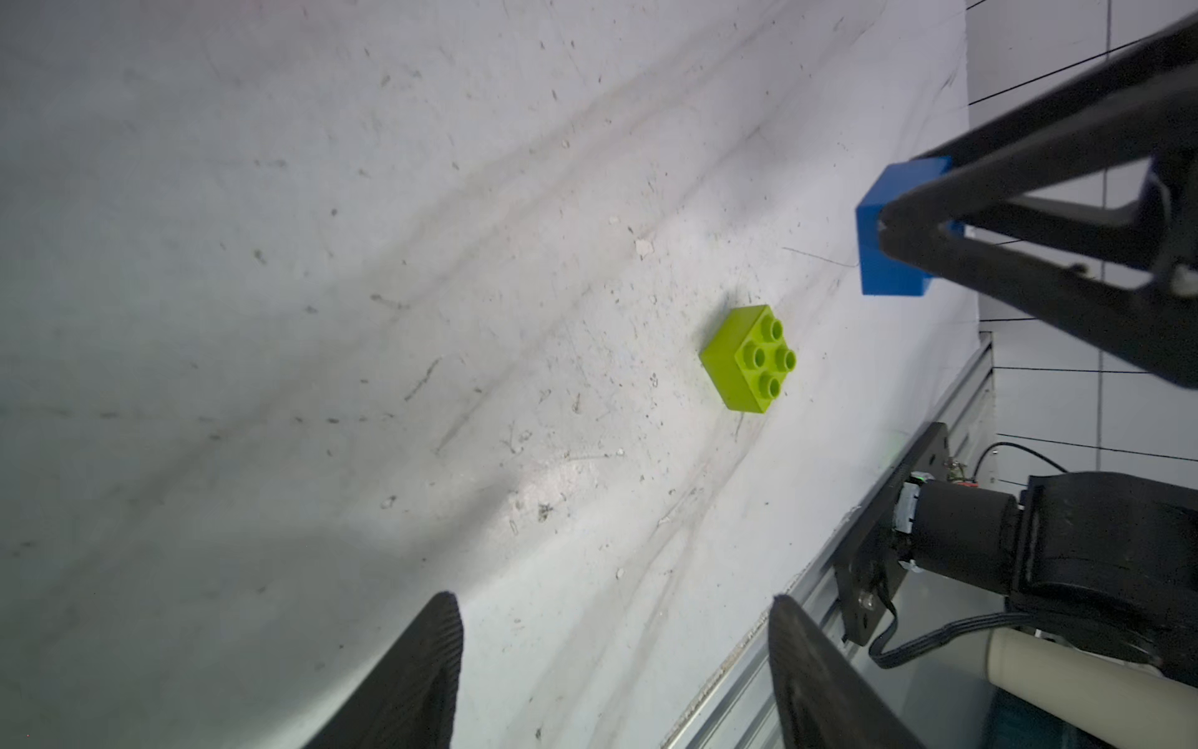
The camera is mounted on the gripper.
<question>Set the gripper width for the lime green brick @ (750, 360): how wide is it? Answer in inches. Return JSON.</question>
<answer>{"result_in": 1.4}</answer>
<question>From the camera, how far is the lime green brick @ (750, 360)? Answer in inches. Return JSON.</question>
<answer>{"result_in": 6.5}</answer>
